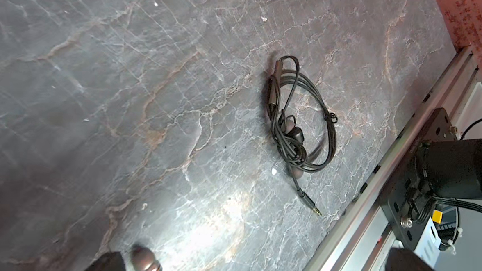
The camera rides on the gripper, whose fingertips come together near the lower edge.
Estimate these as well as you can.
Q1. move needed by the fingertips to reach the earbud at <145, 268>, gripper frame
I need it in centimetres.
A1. left 6.6; down 6.5; forward 4.3

